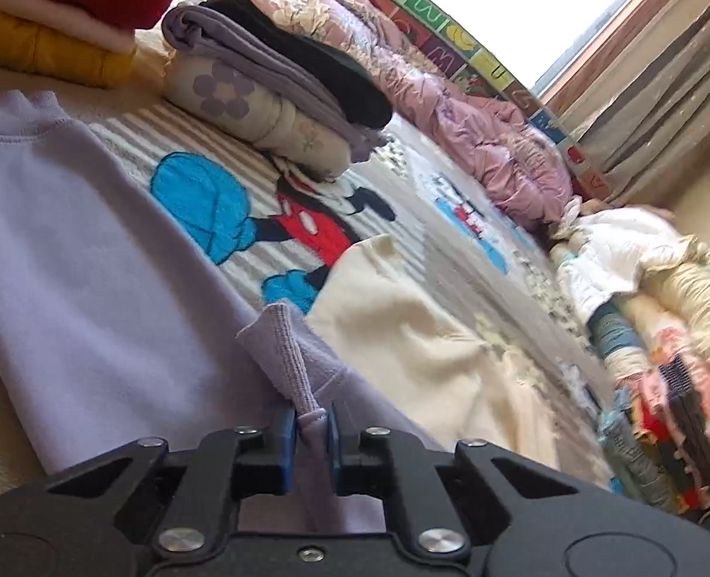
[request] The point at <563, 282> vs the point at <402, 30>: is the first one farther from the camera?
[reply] No.
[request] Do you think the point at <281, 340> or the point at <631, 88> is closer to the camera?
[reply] The point at <281, 340>.
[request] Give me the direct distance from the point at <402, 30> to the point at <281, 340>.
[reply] ~173 centimeters.
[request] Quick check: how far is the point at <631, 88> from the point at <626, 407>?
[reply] ~162 centimeters.
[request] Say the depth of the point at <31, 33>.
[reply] ~22 centimeters.
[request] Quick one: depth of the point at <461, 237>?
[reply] ~69 centimeters.
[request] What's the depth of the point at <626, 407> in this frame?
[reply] ~56 centimeters.
